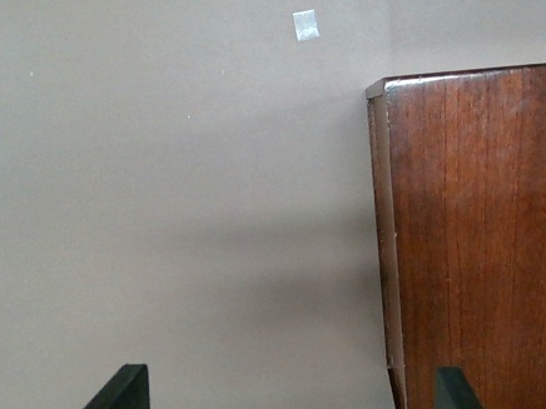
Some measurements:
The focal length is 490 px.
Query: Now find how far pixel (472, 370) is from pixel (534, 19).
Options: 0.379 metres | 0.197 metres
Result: 0.379 metres
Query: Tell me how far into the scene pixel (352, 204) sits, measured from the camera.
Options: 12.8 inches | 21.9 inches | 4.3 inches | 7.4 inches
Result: 21.9 inches
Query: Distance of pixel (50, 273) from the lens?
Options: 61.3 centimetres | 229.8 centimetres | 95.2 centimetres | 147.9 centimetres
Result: 61.3 centimetres
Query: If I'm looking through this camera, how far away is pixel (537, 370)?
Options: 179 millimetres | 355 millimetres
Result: 355 millimetres
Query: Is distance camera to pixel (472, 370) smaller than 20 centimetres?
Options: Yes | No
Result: No
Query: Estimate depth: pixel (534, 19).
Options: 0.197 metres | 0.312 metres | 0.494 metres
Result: 0.494 metres
